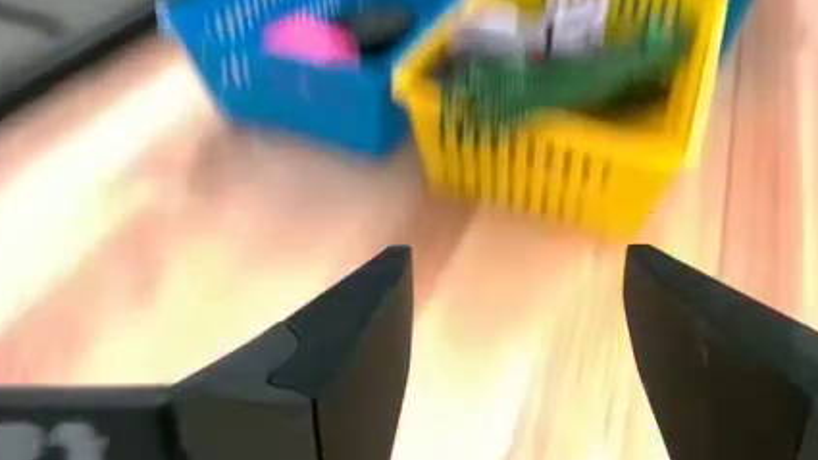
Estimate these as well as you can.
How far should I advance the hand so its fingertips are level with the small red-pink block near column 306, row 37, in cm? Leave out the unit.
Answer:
21.0
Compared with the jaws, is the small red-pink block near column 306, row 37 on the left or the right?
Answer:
left
